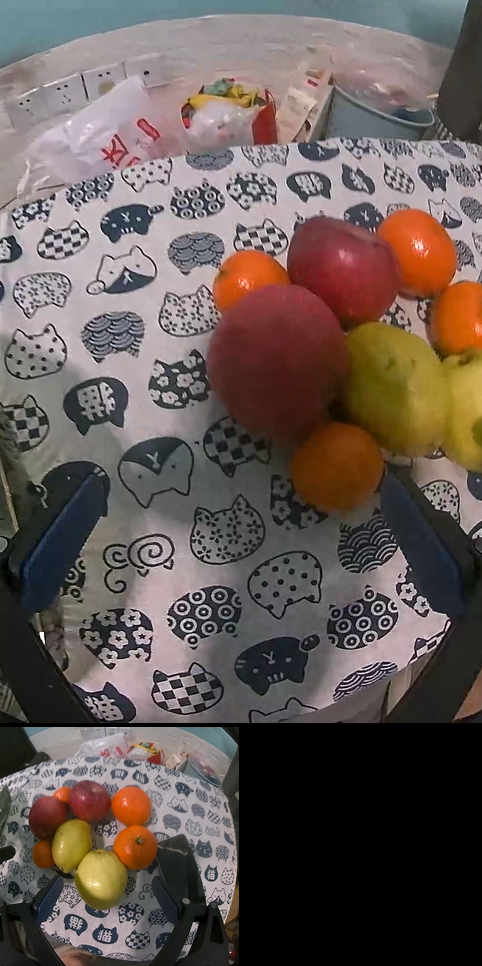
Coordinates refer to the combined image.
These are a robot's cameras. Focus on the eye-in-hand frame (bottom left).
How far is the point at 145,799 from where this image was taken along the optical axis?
15.7cm

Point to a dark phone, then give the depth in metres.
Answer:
(176, 859), 0.175 metres

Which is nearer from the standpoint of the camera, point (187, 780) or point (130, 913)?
point (130, 913)

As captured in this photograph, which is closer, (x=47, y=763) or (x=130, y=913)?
(x=130, y=913)

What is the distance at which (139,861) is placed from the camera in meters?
0.142

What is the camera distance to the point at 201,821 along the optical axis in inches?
7.74

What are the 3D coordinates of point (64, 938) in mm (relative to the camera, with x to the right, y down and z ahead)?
(-81, 146, 119)

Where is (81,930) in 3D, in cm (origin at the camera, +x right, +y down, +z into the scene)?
(-5.4, 12.9, 13.2)

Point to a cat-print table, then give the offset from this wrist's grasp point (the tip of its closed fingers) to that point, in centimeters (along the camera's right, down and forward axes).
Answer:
[195, 804], offset (18.7, -12.9, 7.5)

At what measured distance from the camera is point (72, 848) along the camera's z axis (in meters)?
0.133

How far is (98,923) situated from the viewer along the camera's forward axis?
0.465 ft

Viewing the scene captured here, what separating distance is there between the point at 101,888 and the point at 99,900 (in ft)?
0.051

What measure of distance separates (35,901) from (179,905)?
0.357 ft

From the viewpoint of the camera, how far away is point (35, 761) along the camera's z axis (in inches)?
20.12

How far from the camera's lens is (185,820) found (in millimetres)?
201

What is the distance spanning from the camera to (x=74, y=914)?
0.145 meters

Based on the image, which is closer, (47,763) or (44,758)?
(47,763)

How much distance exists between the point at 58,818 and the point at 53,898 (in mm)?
120

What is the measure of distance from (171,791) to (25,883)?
358 mm
